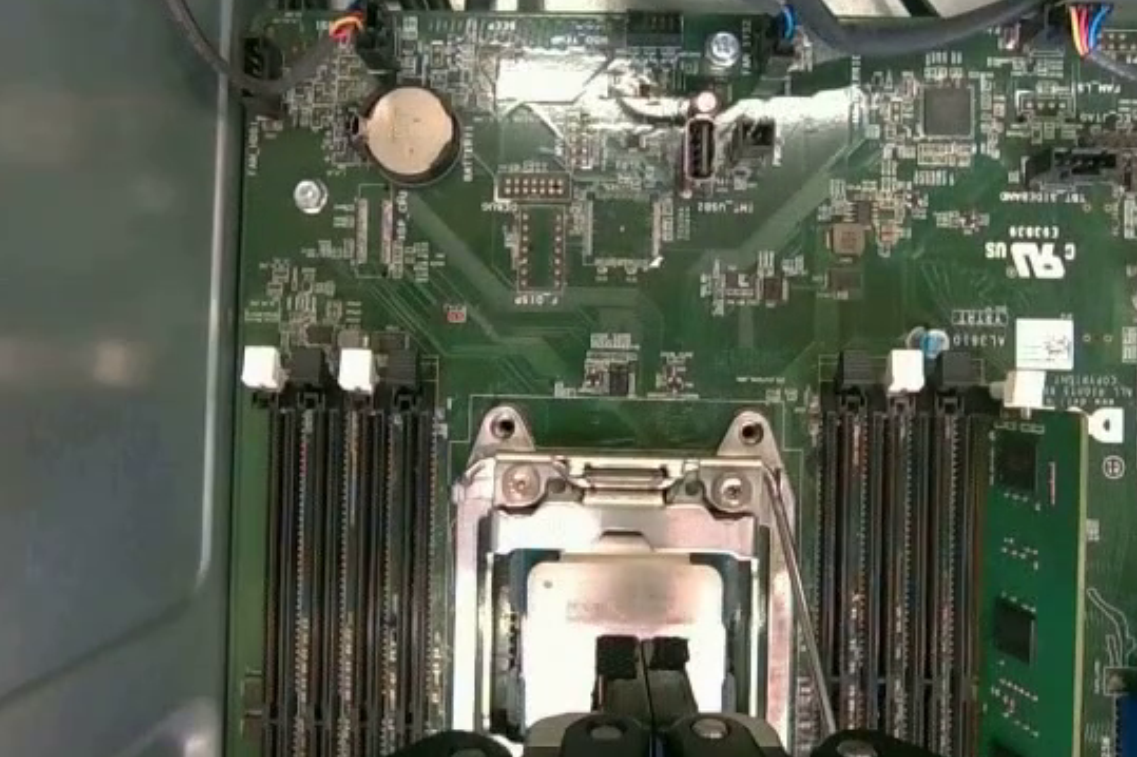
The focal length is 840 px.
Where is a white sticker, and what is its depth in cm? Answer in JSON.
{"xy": [1043, 340], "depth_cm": 18.8}
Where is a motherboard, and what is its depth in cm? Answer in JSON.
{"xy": [648, 321], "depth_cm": 19.0}
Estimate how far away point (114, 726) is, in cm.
15.3
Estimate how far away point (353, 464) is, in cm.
18.9
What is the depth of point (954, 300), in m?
0.189
